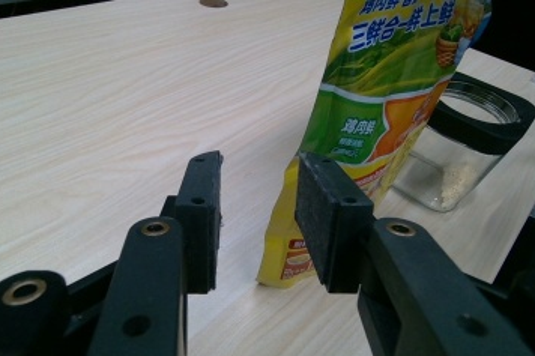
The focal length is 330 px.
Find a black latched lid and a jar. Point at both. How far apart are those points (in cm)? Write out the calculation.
Black latched lid: at (490, 138), depth ≈ 20.6 cm
Jar: at (466, 138), depth ≈ 21.6 cm
Difference across the image ≈ 0.9 cm
Depth difference = 21.6 - 20.6 = 1.0 cm
Straight-line distance = sqrt(difference across the image^2 + depth difference^2) = sqrt(0.9^2 + 1.0^2) = 1.3 cm
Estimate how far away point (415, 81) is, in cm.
14.0
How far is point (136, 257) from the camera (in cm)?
6.6
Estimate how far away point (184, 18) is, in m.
0.49
